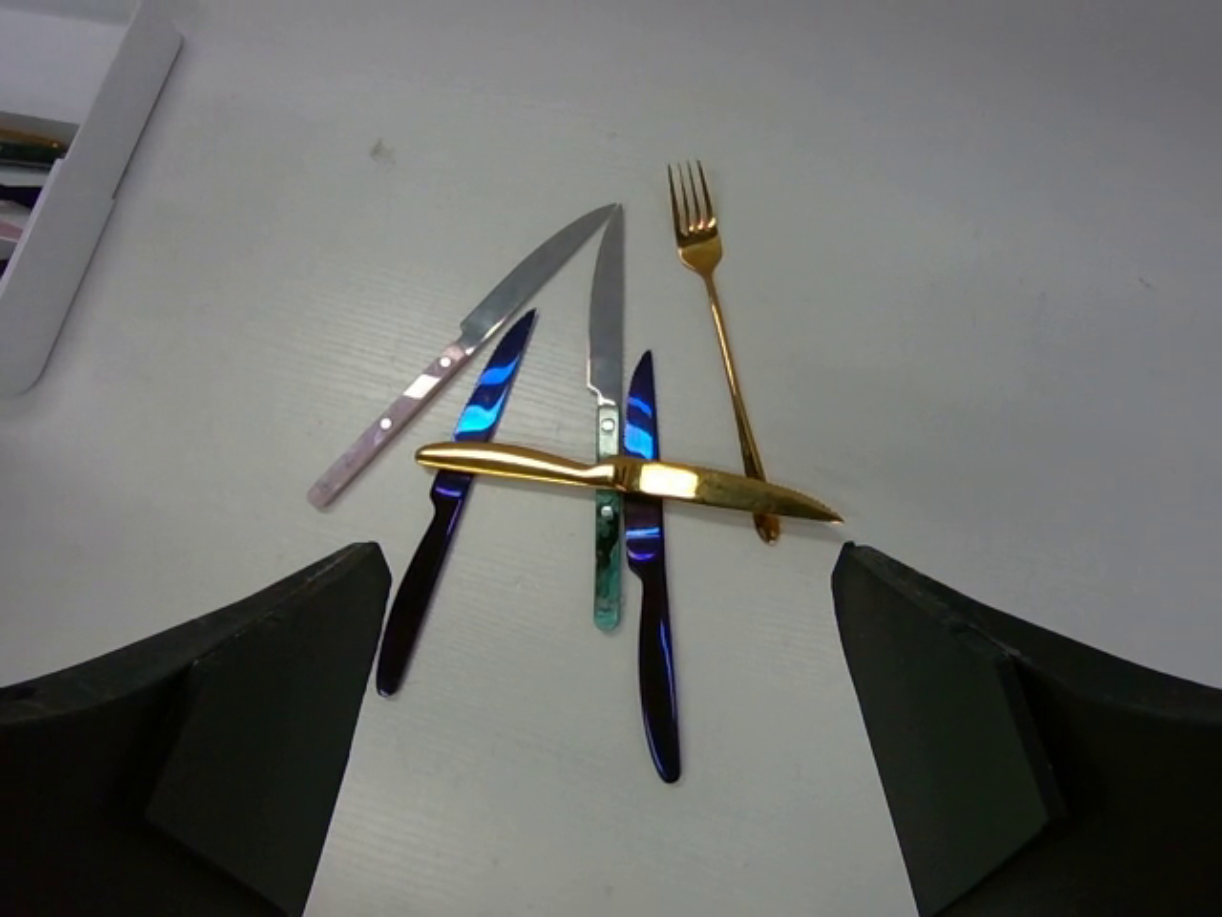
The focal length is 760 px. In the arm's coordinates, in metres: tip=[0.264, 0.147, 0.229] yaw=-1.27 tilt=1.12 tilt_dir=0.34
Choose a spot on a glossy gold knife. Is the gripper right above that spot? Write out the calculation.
Glossy gold knife: pixel (631, 476)
Where the gripper would land: (648, 620)
Offset right in the image ≈ -0.007 m
Offset up in the image ≈ 0.070 m
Image right, in the arm's axes = (cos(yaw), sin(yaw)) = (cos(-1.27), sin(-1.27)) = (0.296, -0.955)
Image up, in the arm's axes = (-sin(yaw), cos(yaw)) = (0.955, 0.296)
Move = offset right * image right + offset up * image up = -0.007 * (0.296, -0.955) + 0.070 * (0.955, 0.296) = (0.065, 0.027) m
Goal = tip + move = (0.264, 0.147) + (0.065, 0.027) = (0.329, 0.174) m
Distance to move = sqrt(0.065^2 + 0.027^2) = 0.070 m
Lined up (within 0.02 m)? 0.070 >= 0.02, so no
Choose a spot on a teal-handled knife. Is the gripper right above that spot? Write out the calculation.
Teal-handled knife: pixel (604, 363)
Where the gripper would land: (648, 620)
Offset right in the image ≈ -0.021 m
Offset up in the image ≈ 0.133 m
Image right, in the arm's axes = (cos(yaw), sin(yaw)) = (cos(-1.27), sin(-1.27)) = (0.296, -0.955)
Image up, in the arm's axes = (-sin(yaw), cos(yaw)) = (0.955, 0.296)
Move = offset right * image right + offset up * image up = -0.021 * (0.296, -0.955) + 0.133 * (0.955, 0.296) = (0.121, 0.059) m
Goal = tip + move = (0.264, 0.147) + (0.121, 0.059) = (0.385, 0.206) m
Distance to move = sqrt(0.121^2 + 0.059^2) = 0.135 m
Lined up (within 0.02 m)? 0.135 >= 0.02, so no
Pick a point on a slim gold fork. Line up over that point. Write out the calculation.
Slim gold fork: pixel (697, 239)
Where the gripper would land: (648, 620)
Offset right in the image ≈ 0.030 m
Offset up in the image ≈ 0.205 m
Image right, in the arm's axes = (cos(yaw), sin(yaw)) = (cos(-1.27), sin(-1.27)) = (0.296, -0.955)
Image up, in the arm's axes = (-sin(yaw), cos(yaw)) = (0.955, 0.296)
Move = offset right * image right + offset up * image up = 0.030 * (0.296, -0.955) + 0.205 * (0.955, 0.296) = (0.205, 0.032) m
Goal = tip + move = (0.264, 0.147) + (0.205, 0.032) = (0.469, 0.179) m
Distance to move = sqrt(0.205^2 + 0.032^2) = 0.207 m
Lined up to begin with (within 0.02 m)? 0.207 >= 0.02, so no
